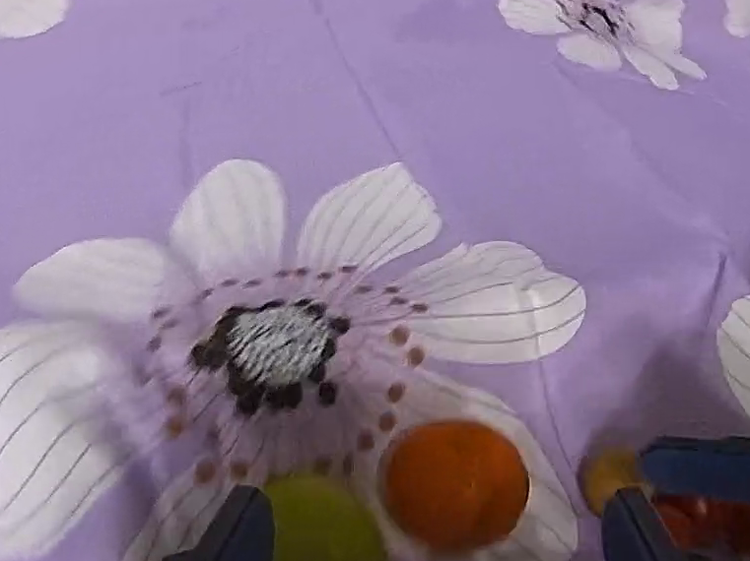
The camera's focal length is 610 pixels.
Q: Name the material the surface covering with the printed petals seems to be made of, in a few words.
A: woven fabric
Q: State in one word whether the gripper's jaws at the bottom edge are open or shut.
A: open
Q: Not the length, the width: how wide is the orange at (457, 481)?
A: roughly 44 mm
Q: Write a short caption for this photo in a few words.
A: Round fruit on a floral cloth
Q: If I'm looking through this camera, how far away is the orange at (457, 481)?
A: roughly 170 mm
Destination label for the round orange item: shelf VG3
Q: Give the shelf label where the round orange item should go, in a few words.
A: VG3
